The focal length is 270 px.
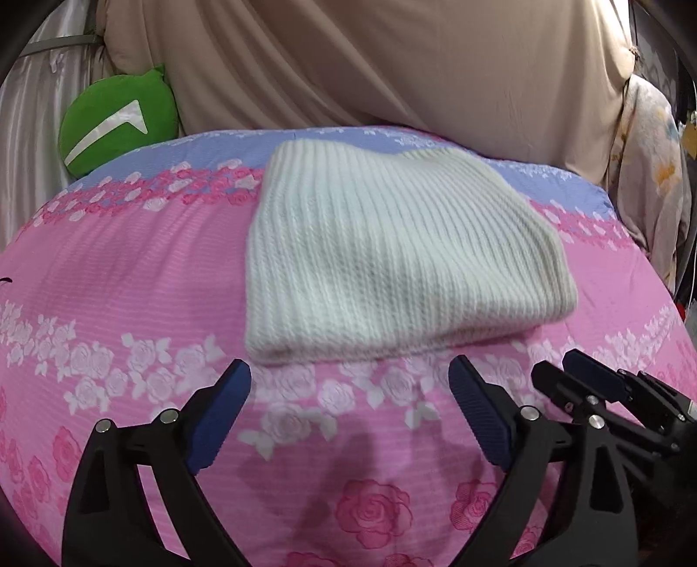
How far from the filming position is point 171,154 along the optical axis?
333mm

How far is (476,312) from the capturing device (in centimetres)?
12.7

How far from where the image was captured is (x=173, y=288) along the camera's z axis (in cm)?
16.3

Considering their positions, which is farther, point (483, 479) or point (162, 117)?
point (162, 117)

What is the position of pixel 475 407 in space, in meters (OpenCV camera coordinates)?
(0.046, 0.043, 0.083)

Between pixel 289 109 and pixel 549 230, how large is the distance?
1.934 ft

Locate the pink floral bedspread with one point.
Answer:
[109, 271]

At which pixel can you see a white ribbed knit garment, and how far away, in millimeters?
[392, 262], 129 millimeters

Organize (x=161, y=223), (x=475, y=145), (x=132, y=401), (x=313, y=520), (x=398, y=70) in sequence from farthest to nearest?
(x=475, y=145) → (x=398, y=70) → (x=161, y=223) → (x=132, y=401) → (x=313, y=520)

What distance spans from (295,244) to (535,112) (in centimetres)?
64.4

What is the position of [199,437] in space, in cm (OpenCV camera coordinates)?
(-4.5, 4.5, 6.3)

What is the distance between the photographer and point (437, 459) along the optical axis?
106 mm

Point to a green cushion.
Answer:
(117, 118)

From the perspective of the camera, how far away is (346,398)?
4.97 inches

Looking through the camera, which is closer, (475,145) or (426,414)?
(426,414)

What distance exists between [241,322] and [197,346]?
0.031 metres

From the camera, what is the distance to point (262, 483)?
9.2 cm

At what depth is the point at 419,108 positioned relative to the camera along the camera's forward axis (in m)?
0.465

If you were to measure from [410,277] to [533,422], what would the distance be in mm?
86

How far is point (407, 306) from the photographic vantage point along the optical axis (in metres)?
0.129
